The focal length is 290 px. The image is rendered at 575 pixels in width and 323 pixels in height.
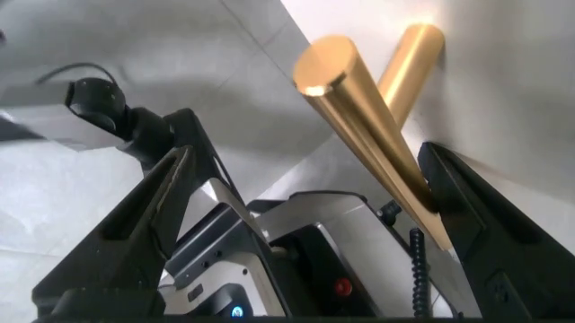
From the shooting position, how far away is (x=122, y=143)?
17.51 inches

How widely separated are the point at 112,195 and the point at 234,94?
1.298ft

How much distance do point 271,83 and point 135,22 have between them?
1.064 feet

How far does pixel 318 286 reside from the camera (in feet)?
1.766

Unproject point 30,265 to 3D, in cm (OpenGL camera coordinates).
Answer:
(-70.5, -28.7, -80.0)

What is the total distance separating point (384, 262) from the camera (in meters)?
0.501

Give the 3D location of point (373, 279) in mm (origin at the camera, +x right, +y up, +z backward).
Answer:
(148, -202, -497)

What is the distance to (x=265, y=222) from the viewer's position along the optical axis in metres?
0.664

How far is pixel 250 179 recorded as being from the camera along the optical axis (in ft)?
3.264

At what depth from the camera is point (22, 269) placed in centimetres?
80.1

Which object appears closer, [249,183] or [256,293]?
[256,293]

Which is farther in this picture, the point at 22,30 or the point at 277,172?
the point at 277,172

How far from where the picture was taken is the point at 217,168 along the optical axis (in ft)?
1.531

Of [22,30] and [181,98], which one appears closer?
[22,30]

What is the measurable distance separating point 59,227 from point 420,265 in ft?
2.764

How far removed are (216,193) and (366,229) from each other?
0.943 ft

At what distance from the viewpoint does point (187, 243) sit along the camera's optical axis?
0.408 m
